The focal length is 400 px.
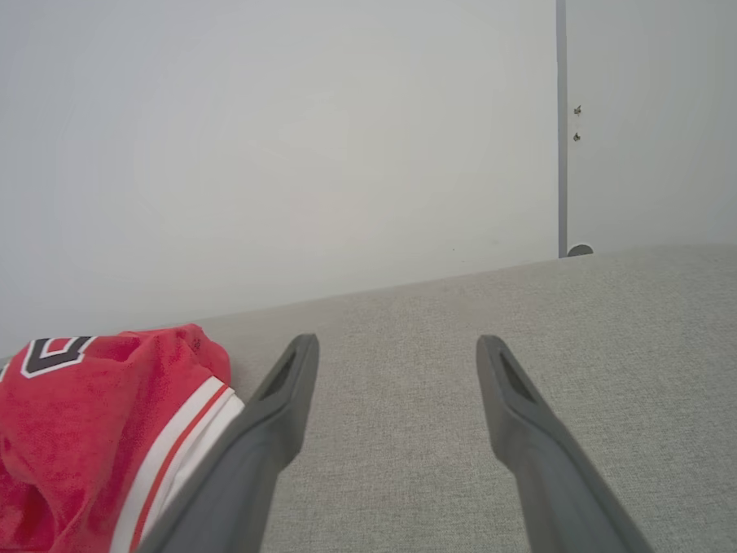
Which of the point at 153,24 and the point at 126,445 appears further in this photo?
the point at 153,24

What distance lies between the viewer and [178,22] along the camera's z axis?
1.722 feet

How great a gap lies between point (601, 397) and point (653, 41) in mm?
554

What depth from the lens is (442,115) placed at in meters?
0.558

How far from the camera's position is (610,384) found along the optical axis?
0.856ft

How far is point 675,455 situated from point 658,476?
0.019 m

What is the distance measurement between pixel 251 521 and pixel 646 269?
43.3 cm

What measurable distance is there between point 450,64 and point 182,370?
0.488 metres

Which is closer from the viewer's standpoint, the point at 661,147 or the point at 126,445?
the point at 126,445

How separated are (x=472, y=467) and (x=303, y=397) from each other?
180 mm

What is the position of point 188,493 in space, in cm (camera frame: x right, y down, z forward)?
(-2.8, 3.4, 6.5)

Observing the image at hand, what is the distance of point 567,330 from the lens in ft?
1.050

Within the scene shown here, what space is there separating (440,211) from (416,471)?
445 millimetres

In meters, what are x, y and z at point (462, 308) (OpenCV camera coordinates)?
(0.091, 0.031, 0.384)

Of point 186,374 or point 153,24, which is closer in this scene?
point 186,374

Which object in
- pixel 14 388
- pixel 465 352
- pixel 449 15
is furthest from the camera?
pixel 449 15

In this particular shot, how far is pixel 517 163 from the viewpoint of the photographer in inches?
22.87

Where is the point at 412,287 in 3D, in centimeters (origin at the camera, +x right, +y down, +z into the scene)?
(4.9, 1.3, 44.8)

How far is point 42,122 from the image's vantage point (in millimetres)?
586

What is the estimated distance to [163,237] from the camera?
2.156 feet

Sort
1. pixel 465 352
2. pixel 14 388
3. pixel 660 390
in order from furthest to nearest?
pixel 465 352
pixel 660 390
pixel 14 388

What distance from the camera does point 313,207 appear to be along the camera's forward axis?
627 mm

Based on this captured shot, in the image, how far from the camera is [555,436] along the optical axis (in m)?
0.074
